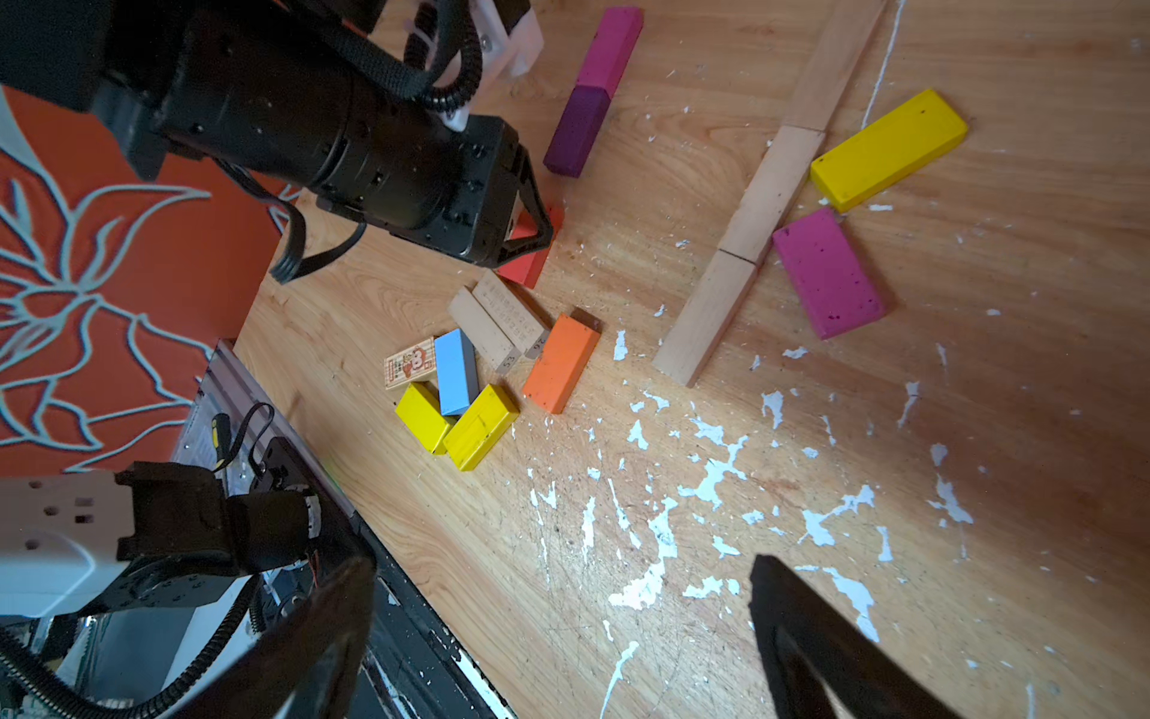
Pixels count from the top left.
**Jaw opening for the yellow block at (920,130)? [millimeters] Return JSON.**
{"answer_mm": 31}

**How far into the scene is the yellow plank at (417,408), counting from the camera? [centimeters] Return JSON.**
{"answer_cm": 33.0}

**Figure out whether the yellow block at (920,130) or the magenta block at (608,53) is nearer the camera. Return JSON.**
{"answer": "yellow block"}

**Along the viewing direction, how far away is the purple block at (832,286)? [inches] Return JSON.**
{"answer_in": 8.2}

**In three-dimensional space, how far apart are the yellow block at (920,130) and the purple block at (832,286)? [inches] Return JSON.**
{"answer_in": 3.3}

